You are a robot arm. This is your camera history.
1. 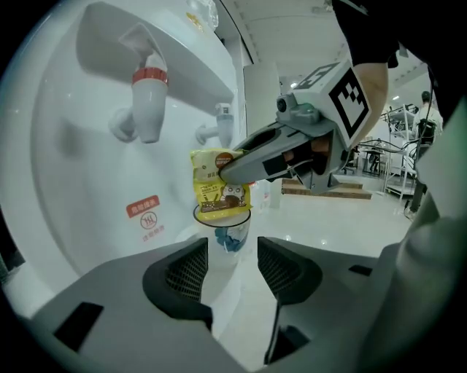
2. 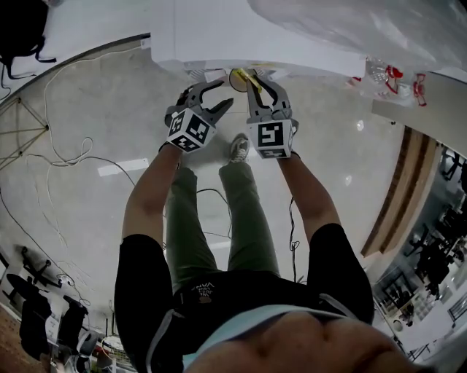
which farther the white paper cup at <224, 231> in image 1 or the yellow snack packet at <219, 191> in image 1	The yellow snack packet.
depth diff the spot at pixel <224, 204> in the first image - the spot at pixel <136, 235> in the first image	2.7 inches.
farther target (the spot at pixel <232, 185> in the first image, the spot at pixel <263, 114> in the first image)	The spot at pixel <263, 114> in the first image.
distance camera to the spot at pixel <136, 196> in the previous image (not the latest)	3.7 inches.
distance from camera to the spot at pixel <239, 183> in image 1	5.9 inches.
